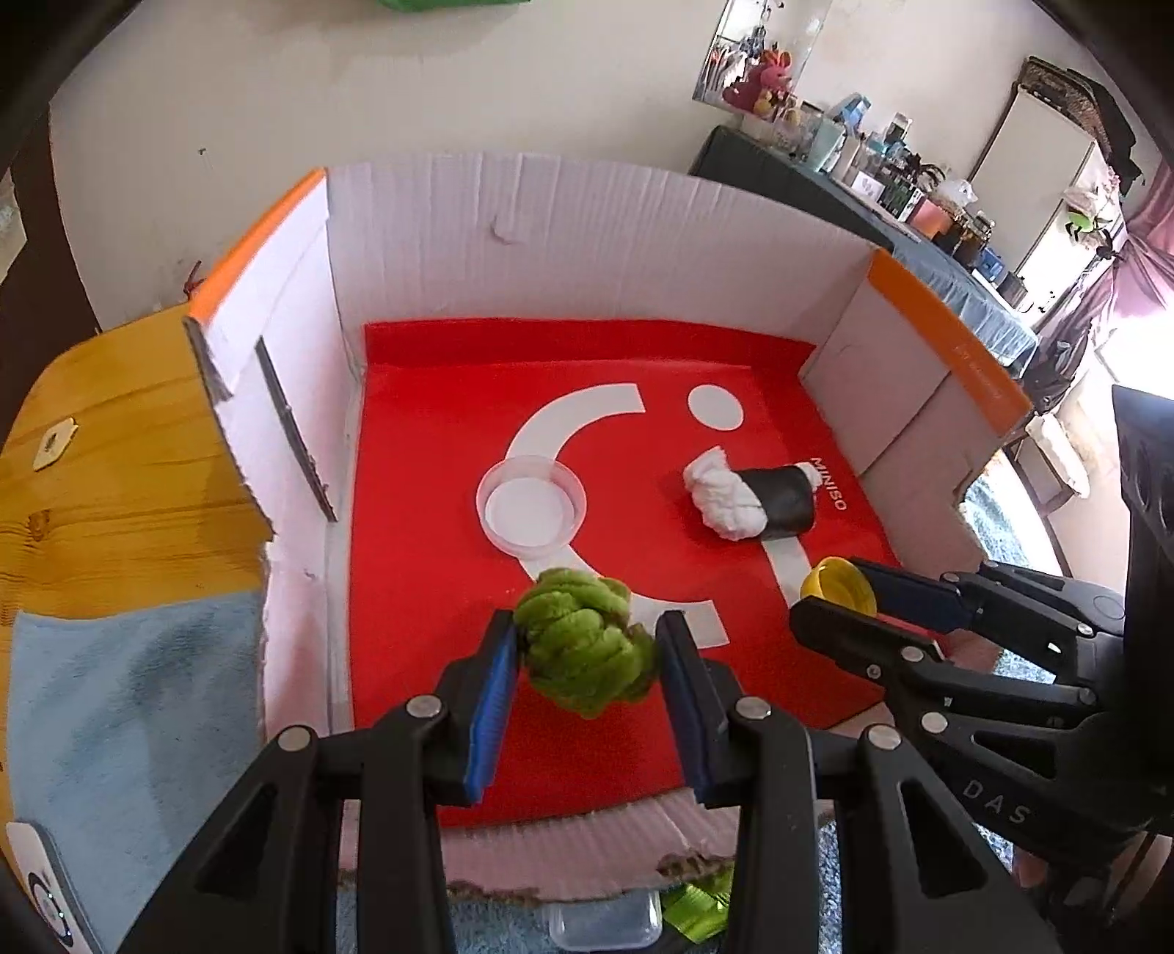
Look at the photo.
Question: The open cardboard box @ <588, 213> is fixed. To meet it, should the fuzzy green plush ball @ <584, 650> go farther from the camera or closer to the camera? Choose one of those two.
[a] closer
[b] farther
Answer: [b]

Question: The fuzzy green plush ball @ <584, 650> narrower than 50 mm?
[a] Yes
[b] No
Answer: [a]

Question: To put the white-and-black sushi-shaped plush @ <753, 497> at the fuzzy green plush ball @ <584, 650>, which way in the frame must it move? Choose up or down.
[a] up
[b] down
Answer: [b]

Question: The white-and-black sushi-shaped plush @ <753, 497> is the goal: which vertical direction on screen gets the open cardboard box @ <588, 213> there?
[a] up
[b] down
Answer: [b]

